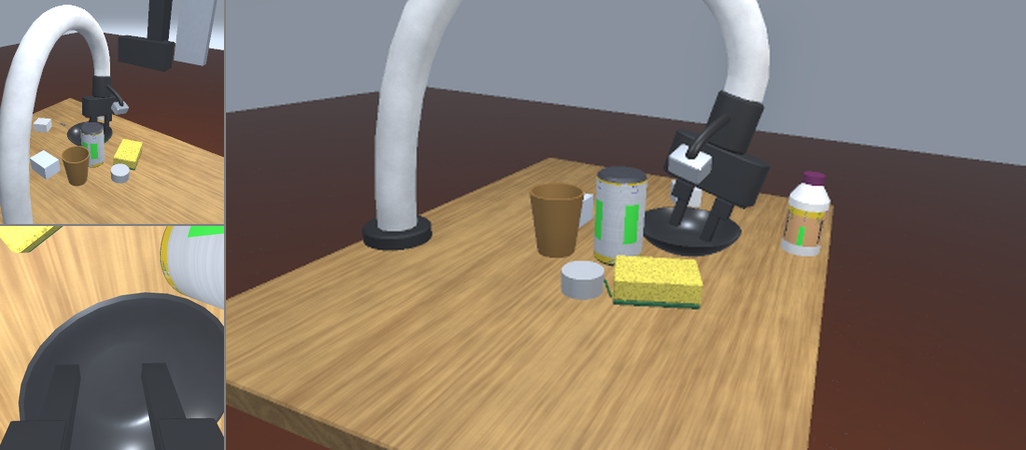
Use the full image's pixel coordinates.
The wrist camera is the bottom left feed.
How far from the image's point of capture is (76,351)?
5.75 inches

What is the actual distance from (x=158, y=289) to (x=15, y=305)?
3.95 inches

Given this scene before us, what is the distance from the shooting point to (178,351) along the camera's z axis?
6.57 inches

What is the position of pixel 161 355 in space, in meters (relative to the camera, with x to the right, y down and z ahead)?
(0.040, 0.014, 0.169)

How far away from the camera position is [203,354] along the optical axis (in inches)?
6.27

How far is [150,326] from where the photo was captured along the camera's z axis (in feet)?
0.497

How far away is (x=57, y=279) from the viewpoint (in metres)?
0.133

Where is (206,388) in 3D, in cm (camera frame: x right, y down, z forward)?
(7.7, 4.2, 17.1)

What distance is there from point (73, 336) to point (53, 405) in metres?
0.049

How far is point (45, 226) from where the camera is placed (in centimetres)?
9.2

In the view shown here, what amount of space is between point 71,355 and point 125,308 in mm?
52

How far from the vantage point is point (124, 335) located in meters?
0.154

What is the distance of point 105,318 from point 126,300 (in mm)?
23

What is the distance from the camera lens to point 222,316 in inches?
6.76
